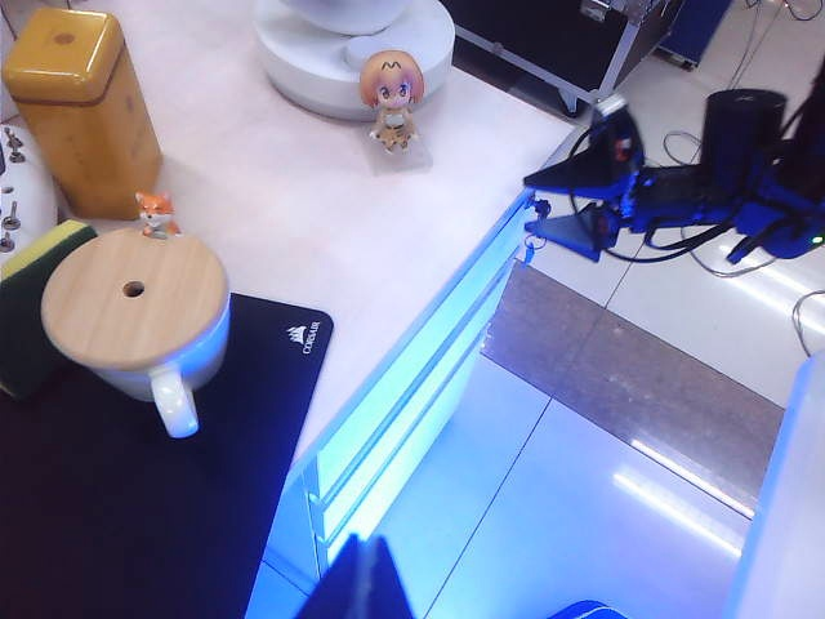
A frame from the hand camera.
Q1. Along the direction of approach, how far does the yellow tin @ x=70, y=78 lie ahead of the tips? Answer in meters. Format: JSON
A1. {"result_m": 0.341}

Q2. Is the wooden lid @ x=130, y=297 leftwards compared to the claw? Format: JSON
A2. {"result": true}

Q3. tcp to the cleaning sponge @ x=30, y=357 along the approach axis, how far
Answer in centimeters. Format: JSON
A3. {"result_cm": 25.0}

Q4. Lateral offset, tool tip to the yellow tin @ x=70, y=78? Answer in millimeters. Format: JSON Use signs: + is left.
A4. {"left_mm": 224}

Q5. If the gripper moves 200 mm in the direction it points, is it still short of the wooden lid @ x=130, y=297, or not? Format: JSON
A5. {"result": true}

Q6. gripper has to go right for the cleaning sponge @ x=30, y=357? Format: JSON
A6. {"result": false}

